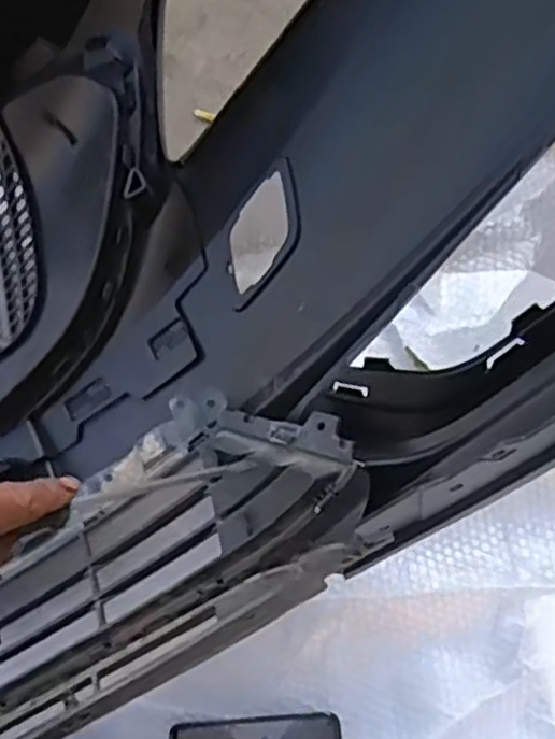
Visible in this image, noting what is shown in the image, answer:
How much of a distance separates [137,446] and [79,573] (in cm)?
11.8

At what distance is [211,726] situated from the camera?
0.74 metres

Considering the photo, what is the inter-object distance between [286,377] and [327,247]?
0.347ft

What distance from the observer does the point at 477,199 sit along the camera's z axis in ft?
1.66

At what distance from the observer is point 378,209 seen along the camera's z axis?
57.6 centimetres

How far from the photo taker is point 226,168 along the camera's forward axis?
616 millimetres

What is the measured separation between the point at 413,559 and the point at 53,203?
1.557 ft

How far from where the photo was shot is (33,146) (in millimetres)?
677

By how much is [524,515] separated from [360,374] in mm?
338

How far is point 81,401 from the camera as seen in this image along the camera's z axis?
718 millimetres

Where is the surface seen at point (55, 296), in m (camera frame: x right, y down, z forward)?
(-0.196, -0.065, 0.689)

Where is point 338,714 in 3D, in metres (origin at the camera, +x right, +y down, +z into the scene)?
(0.058, 0.328, 0.731)

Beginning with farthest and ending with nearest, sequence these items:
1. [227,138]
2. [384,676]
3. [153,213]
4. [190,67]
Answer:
[190,67], [384,676], [153,213], [227,138]

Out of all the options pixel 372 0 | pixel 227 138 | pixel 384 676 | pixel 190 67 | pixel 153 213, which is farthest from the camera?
pixel 190 67

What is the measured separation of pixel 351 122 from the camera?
57.2cm

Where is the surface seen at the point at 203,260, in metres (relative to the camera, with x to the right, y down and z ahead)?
(-0.063, -0.093, 0.663)

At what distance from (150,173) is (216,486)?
0.27 m

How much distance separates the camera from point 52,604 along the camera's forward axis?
658 millimetres

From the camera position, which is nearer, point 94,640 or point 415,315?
point 94,640

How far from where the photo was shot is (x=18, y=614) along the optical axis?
0.67 metres

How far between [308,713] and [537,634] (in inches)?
9.22

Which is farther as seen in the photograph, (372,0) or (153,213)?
(153,213)

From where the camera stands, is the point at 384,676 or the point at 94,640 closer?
the point at 94,640
